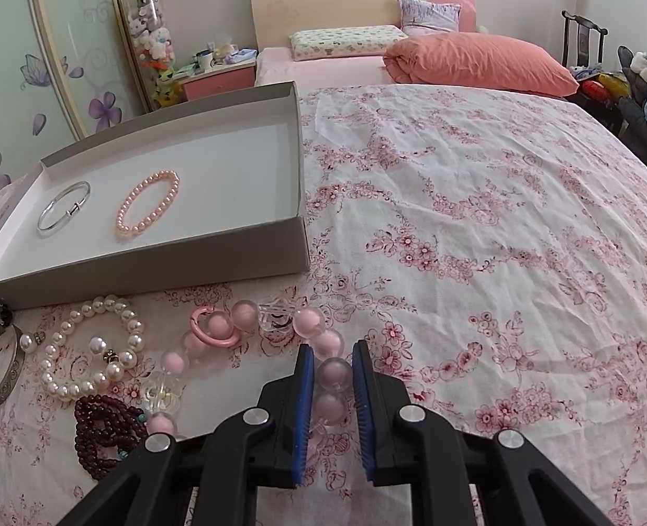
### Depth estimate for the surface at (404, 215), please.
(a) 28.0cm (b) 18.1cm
b

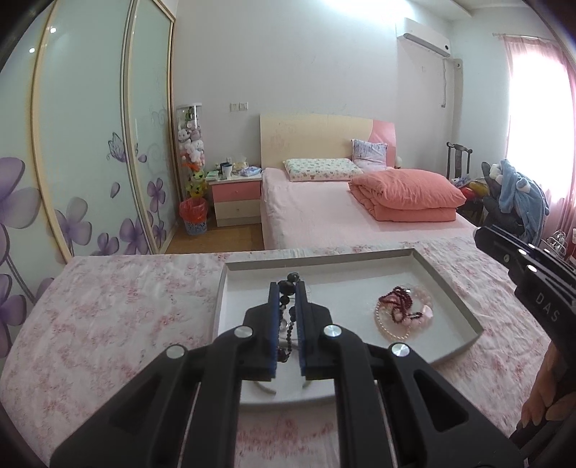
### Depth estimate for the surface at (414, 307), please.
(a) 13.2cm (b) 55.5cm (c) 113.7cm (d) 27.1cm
d

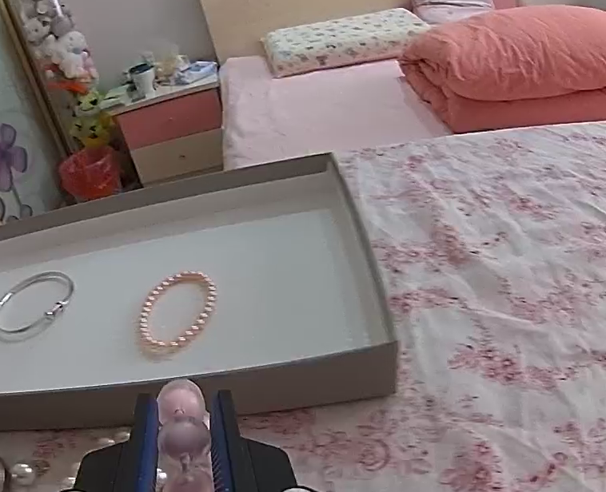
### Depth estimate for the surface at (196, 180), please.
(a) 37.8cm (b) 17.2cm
a

